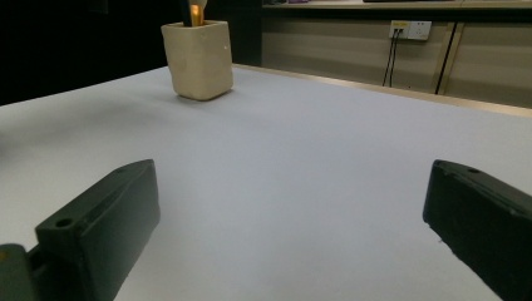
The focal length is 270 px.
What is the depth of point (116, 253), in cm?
6.6
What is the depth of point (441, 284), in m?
0.15
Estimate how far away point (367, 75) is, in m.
1.49
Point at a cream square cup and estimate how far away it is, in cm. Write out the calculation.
Location: (196, 45)
Endpoints: (195, 26), (202, 100)
Size in the image = √((202 - 195)² + (100 - 26)²) = 74 px
Physical size ≈ 10.5 cm
Depth = focal length × physical size / size in the image = 270 × 10.5 / 74 = 38.3 cm
